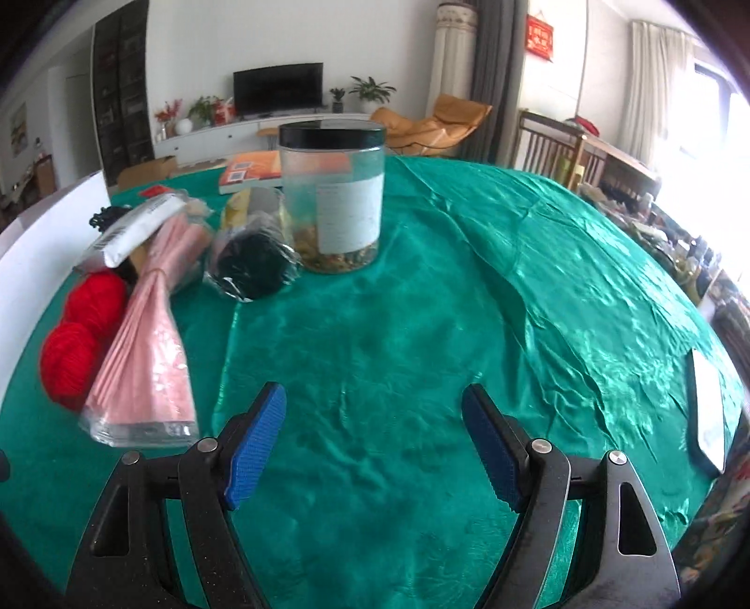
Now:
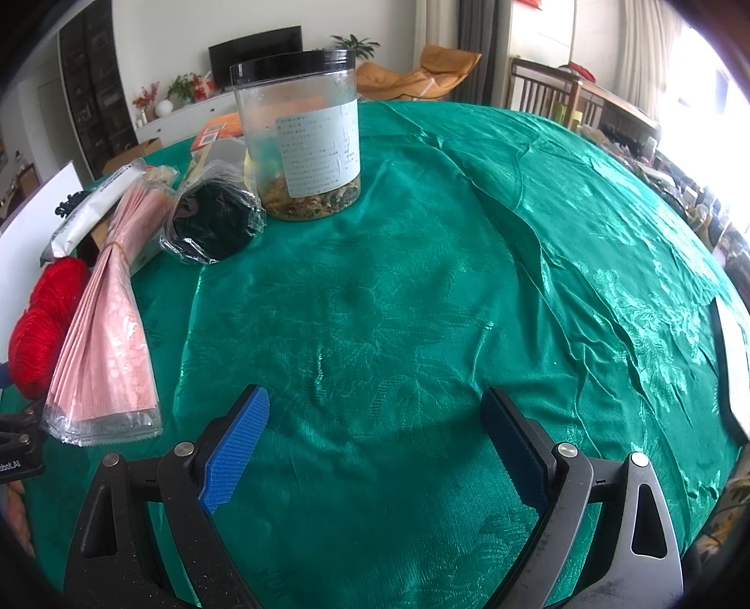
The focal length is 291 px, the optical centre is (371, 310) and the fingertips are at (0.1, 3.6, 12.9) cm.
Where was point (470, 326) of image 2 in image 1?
[463, 375]
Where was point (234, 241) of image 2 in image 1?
[269, 285]
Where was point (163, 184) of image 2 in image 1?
[201, 220]
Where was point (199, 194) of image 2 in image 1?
[245, 242]
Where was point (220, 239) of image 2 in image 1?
[256, 281]
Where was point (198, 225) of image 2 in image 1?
[238, 266]
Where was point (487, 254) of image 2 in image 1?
[481, 316]
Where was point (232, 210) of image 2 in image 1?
[272, 259]
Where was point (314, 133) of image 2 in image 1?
[347, 201]
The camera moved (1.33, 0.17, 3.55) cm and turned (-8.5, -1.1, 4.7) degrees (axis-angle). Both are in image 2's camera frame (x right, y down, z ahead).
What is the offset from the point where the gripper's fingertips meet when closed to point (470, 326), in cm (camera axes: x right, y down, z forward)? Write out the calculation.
In image 1: (463, 375)
Lens distortion: small
With the camera's turn undone = (463, 375) rotated by (8.5, 1.1, -4.7) degrees = (471, 323)
Disparity in y = 323 − 326 = -3 px, too small to triangulate
Estimated depth ≈ 13.7 cm
Right of the camera ≈ 4.9 cm
Down from the camera ≈ 0.8 cm
Offset = (right, down, depth) − fingertips = (4.9, 0.8, 13.7) − (0.1, 3.6, 12.9) = (4.8, -2.8, 0.8) cm
Would closing now pinch that exact spot? no
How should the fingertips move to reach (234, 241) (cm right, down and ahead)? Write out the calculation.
In image 1: (269, 285)
Lens distortion: too large to triangulate
Estimated depth ≈ 16.5 cm
Right of the camera ≈ -8.7 cm
Down from the camera ≈ -4.4 cm
Offset = (right, down, depth) − fingertips = (-8.7, -4.4, 16.5) − (0.1, 3.6, 12.9) = (-8.8, -8.0, 3.6) cm
Would closing now pinch that exact spot? no
